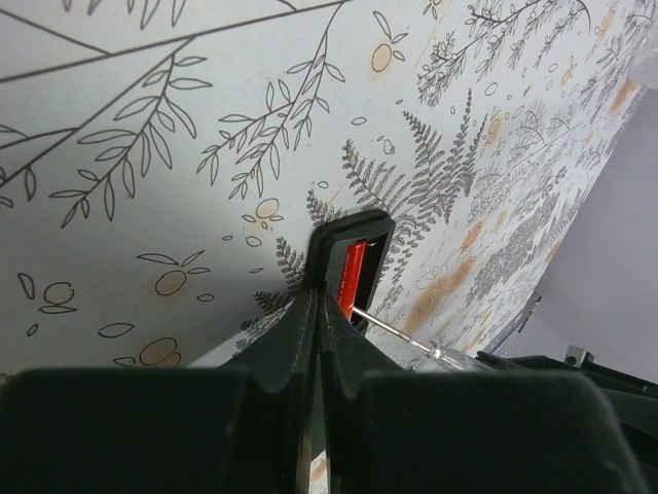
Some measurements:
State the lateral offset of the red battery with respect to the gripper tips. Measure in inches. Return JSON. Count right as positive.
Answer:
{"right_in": 0.6}
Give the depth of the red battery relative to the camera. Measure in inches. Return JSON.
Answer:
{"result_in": 6.0}
